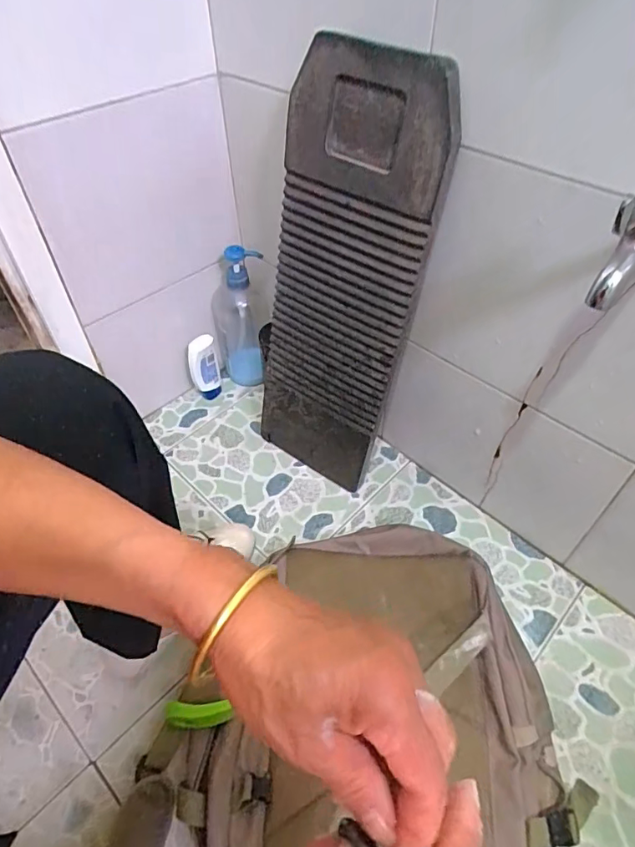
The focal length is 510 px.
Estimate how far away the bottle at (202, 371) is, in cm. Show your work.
Edges: (199, 335), (211, 399)
Real span ≈ 11.1 cm
Span in the image = sqrt((211 - 199)^2 + (399 - 335)^2) = 65 px
Distance = focal length * real span / span in the image = 510 * 11.1 / 65 = 87.1 cm
